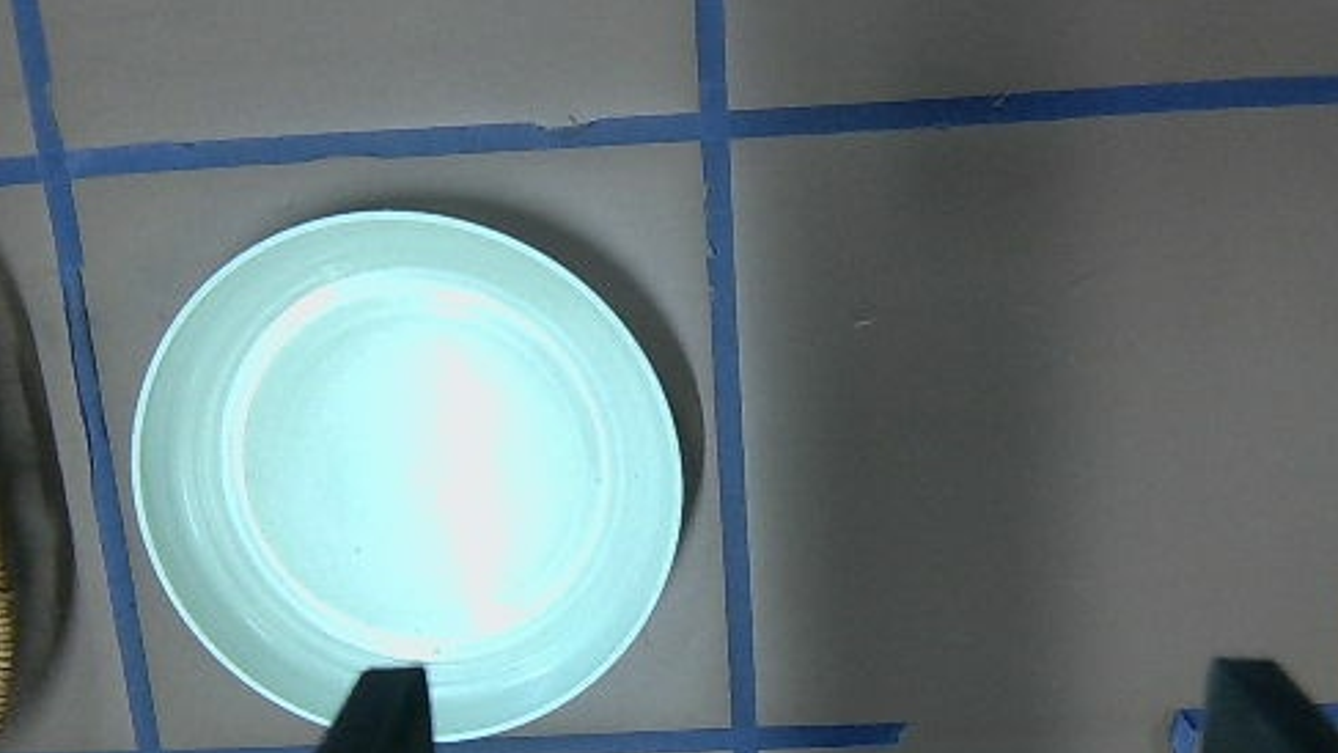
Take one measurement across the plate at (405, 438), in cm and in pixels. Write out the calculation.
True size: about 19.6 cm
Edge pixels: (136, 436), (678, 508)
Size in the image = sqrt((678 - 136)^2 + (508 - 436)^2) = 547 px
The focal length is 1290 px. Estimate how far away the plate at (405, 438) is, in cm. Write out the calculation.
Depth = focal length * true size / size in the image = 1290 * 19.6 / 547 = 46.2 cm
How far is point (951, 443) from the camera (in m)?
0.474
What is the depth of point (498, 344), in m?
0.462
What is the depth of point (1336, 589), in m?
0.484
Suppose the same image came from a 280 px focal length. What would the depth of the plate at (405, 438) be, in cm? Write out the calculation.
Depth = focal length * true size / size in the image = 280 * 19.6 / 547 = 10.0 cm
